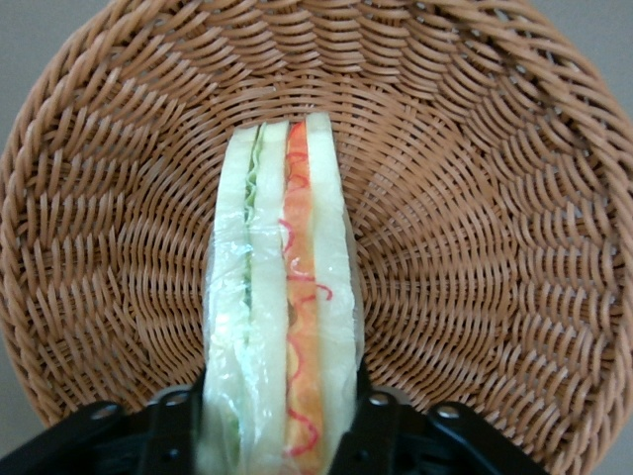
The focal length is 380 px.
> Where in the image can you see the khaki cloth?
Not in view
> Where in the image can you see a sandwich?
(x=287, y=298)
